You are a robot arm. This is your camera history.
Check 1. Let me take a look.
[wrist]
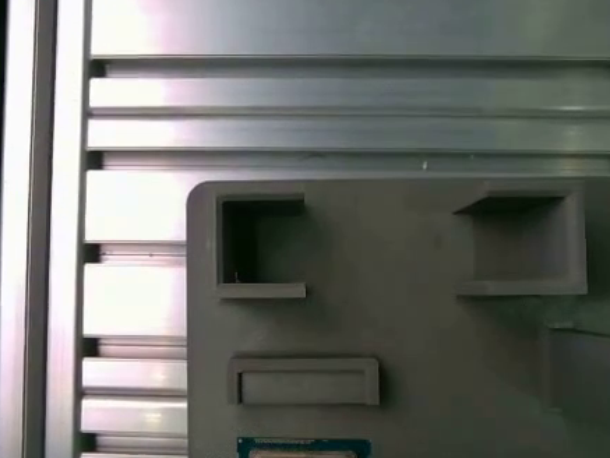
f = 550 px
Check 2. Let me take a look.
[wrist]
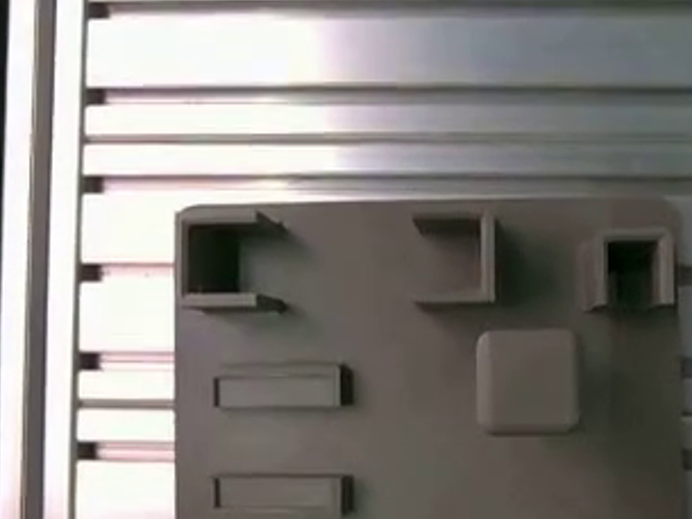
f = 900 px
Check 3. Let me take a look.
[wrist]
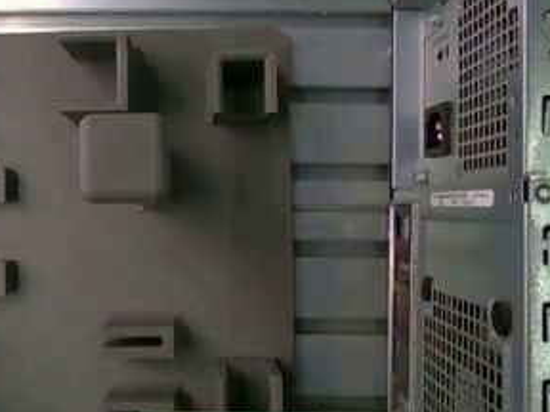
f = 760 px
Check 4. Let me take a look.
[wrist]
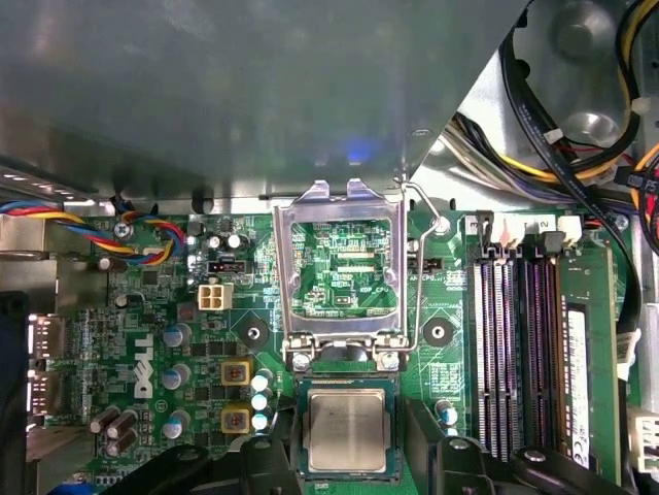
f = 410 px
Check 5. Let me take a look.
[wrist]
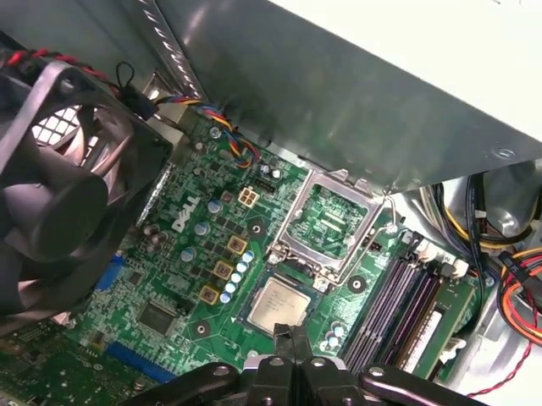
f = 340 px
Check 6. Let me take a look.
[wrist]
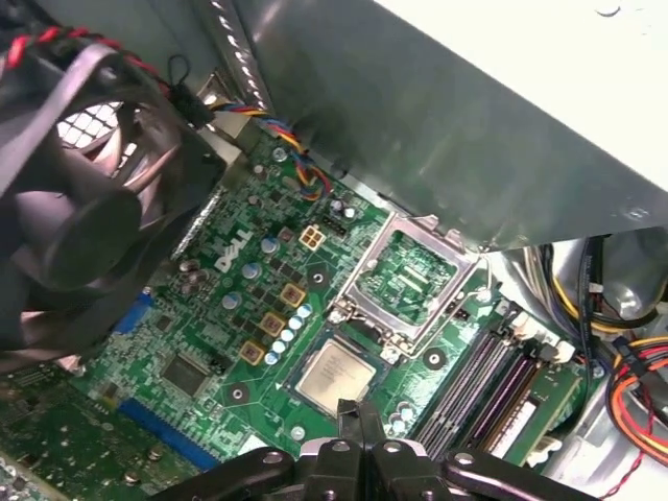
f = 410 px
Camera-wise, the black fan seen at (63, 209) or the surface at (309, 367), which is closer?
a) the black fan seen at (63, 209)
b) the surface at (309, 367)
a
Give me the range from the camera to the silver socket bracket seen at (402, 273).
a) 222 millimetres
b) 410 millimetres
a
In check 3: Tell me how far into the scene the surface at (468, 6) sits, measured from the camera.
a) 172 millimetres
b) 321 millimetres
b
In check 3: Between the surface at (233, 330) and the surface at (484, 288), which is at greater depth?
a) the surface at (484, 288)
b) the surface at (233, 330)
b
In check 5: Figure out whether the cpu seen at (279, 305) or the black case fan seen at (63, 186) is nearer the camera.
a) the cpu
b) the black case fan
b
